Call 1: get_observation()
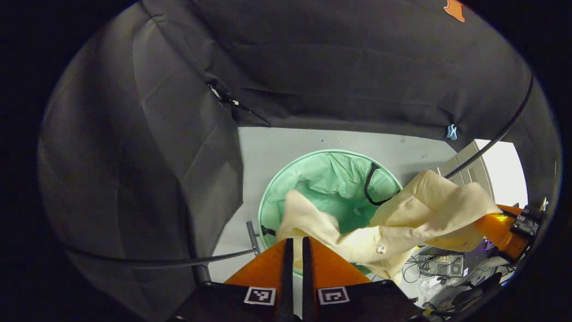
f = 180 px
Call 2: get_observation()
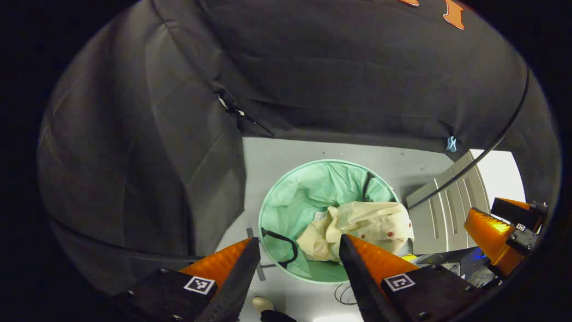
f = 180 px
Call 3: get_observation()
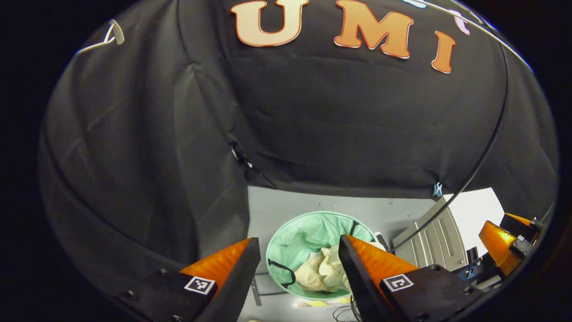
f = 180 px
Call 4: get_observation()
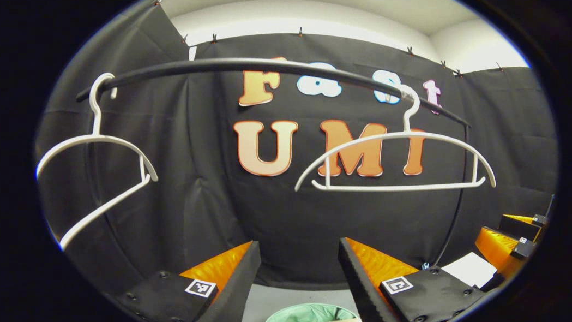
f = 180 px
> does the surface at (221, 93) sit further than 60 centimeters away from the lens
Yep.
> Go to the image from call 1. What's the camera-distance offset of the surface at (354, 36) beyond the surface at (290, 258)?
Approximately 34.5 centimeters.
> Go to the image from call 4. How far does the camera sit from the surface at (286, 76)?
Approximately 84.2 centimeters.
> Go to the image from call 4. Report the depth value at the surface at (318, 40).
Approximately 85.9 centimeters.
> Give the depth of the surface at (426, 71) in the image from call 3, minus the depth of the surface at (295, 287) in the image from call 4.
-43.5 centimeters.
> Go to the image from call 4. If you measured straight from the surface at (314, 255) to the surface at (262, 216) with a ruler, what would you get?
Approximately 42.6 centimeters.
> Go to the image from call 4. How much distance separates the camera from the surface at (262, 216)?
Approximately 93.2 centimeters.
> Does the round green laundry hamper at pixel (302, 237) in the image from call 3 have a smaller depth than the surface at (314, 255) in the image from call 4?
Yep.
